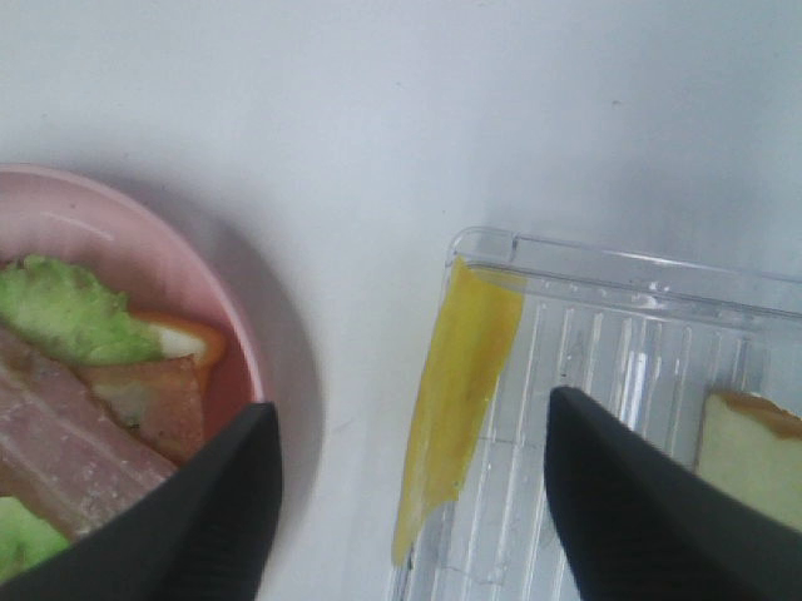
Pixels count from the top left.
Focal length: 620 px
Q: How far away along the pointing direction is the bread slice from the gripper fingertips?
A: 0.072 m.
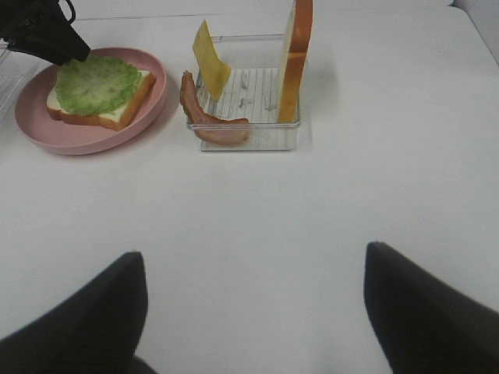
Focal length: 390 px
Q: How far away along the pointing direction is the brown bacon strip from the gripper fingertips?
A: 0.345 m.
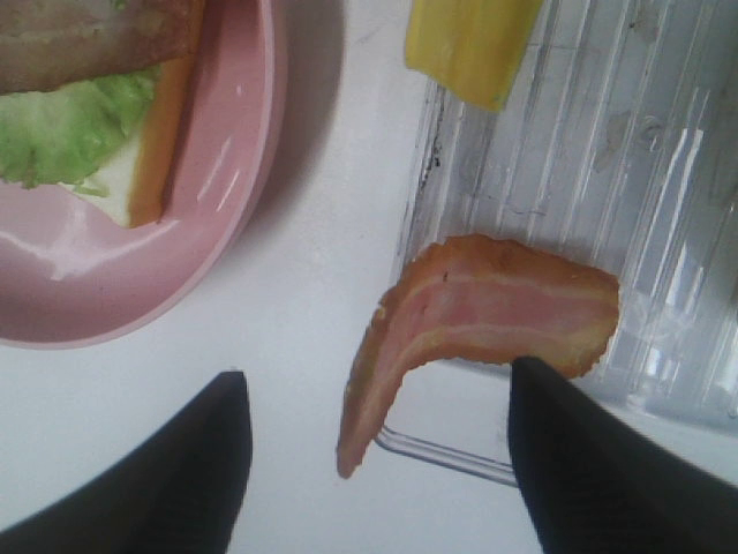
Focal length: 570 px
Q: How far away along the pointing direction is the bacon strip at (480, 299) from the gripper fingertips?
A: 0.073 m.
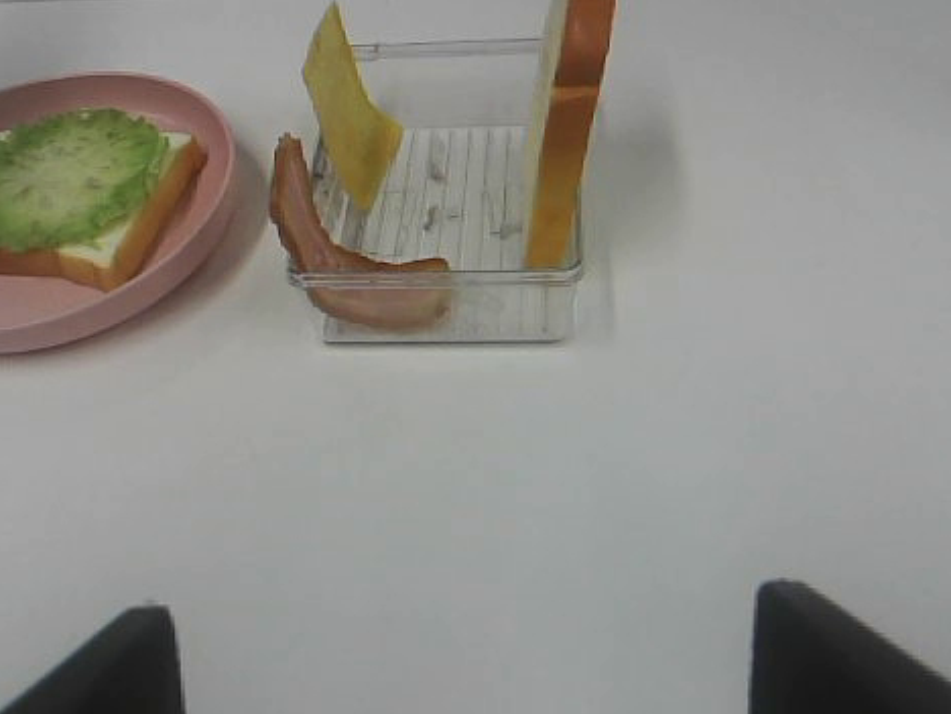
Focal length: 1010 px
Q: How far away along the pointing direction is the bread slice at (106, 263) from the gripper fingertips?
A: 0.383 m.
